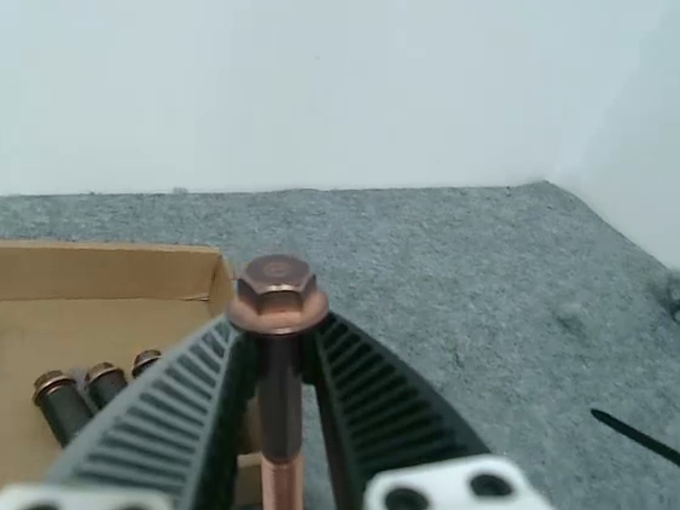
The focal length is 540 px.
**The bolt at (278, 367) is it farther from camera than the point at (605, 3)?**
no

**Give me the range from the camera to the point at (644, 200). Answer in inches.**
Close to 27.2 in.

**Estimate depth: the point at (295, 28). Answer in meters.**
Depth: 0.453 m.

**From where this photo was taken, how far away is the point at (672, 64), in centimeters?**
Around 64.4 cm.

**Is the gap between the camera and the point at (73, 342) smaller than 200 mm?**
no

